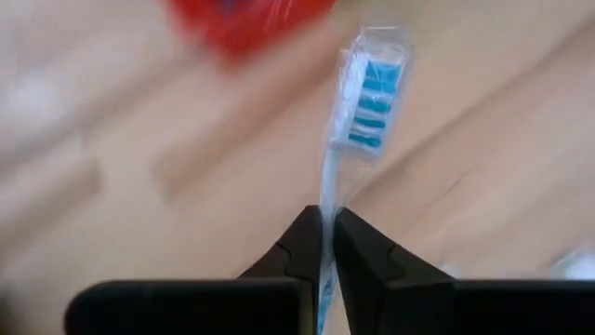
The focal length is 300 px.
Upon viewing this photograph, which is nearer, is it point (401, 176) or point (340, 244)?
point (340, 244)

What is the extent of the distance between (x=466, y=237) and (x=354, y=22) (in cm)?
15.7

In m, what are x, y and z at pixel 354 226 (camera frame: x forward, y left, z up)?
(0.086, -0.016, -0.016)

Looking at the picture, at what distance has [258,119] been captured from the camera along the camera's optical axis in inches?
7.80

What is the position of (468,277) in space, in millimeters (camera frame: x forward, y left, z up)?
(170, -96, -61)

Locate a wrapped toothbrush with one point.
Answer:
(365,106)

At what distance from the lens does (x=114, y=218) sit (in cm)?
19.1

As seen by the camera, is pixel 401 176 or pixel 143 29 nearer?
pixel 401 176

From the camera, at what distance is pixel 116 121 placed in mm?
205

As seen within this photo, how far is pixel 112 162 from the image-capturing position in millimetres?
199

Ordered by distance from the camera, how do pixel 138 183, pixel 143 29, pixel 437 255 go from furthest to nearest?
pixel 143 29 > pixel 138 183 > pixel 437 255

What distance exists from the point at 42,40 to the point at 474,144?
31.4 centimetres

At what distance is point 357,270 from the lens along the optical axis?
0.07m

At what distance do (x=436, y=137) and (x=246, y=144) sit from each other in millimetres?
120

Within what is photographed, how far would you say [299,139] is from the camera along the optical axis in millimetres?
193

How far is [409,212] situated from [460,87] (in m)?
0.09

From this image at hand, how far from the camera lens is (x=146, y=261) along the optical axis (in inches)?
7.27

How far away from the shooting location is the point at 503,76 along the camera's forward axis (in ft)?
0.63
